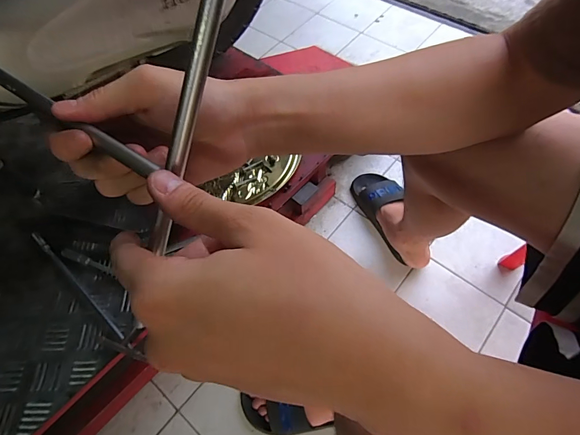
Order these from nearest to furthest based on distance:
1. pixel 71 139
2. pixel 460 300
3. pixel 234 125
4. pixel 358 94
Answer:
pixel 71 139, pixel 234 125, pixel 358 94, pixel 460 300

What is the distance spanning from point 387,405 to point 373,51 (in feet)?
4.231

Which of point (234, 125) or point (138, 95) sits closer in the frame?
point (138, 95)

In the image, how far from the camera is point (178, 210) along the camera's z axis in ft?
0.548

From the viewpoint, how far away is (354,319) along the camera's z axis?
0.411 feet

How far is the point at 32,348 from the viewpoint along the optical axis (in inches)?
19.47

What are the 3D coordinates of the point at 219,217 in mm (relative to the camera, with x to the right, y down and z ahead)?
(-30, 0, 157)

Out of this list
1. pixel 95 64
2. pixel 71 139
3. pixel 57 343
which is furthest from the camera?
pixel 57 343

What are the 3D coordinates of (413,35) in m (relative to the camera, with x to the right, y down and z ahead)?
(0.423, -0.623, 1.264)

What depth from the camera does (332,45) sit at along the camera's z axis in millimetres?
1259

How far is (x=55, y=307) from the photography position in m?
0.523

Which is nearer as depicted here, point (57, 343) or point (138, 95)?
point (138, 95)

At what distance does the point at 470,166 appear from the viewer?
0.374 metres

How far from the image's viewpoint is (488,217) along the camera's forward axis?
40.6 centimetres

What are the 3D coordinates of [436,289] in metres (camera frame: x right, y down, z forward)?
(0.329, 0.161, 0.830)

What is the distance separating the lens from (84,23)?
37.8 cm

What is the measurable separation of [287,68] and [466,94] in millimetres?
936

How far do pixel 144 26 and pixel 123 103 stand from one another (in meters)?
0.260

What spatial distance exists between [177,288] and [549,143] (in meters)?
0.366

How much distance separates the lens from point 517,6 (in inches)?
53.84

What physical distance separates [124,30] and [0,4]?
0.112 meters

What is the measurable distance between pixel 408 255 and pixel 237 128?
65.2 cm

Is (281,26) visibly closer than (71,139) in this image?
No
